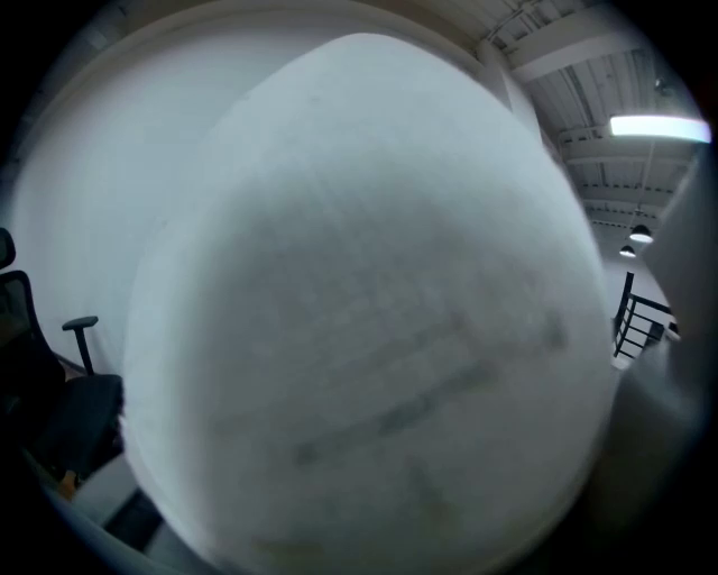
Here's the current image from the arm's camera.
How far off is the point at (340,157) from whoever took this picture? (Unit: mm) Return JSON.
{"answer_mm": 460}
Estimate the camera's range to the point at (301,154). (Unit: mm) Return JSON.
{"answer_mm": 470}
What's the camera's distance to the point at (274,149)? (Unit: mm) Return JSON.
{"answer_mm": 480}
Kindly provide the distance between the point at (336,153) and the point at (301,154). (Unit: mm) Return JSON.
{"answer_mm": 121}
